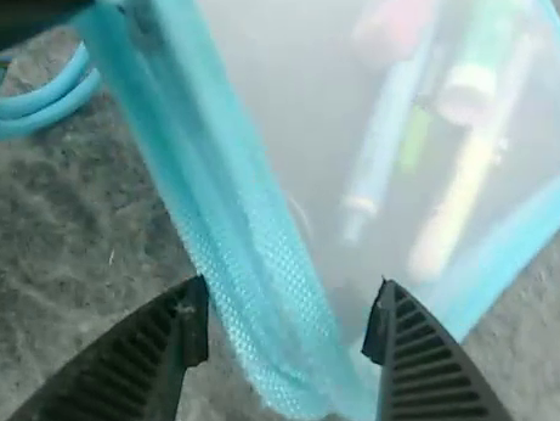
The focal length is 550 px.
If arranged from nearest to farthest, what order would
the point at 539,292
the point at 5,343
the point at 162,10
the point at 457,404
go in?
the point at 457,404 < the point at 162,10 < the point at 5,343 < the point at 539,292

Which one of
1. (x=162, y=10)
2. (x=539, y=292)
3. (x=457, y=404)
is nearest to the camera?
(x=457, y=404)

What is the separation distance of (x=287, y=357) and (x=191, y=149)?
53 millimetres

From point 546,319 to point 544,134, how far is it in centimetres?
7.5

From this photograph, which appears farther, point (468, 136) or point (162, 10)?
point (468, 136)

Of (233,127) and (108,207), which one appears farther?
(108,207)

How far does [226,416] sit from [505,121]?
0.509 ft

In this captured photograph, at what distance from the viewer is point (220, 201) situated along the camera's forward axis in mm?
123

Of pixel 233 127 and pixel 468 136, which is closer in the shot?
pixel 233 127

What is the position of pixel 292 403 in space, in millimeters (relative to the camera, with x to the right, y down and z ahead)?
(3, 48, 137)

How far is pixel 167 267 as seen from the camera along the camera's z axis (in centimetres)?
18.7

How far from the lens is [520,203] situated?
23.5 centimetres

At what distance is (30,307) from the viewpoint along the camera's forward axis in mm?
172

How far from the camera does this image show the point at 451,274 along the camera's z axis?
216mm

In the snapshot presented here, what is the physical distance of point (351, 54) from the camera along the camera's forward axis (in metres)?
0.20

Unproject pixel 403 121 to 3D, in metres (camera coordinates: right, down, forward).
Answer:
(0.045, -0.033, 0.202)

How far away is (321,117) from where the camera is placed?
184 mm

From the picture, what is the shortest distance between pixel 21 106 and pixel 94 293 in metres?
0.07

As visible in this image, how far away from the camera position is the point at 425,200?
0.664 ft

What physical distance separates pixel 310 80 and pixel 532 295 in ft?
0.40

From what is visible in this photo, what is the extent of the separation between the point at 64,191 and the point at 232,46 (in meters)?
0.07

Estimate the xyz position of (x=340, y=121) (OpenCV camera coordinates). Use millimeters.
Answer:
(21, -31, 188)

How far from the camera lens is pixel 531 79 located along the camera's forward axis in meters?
0.23
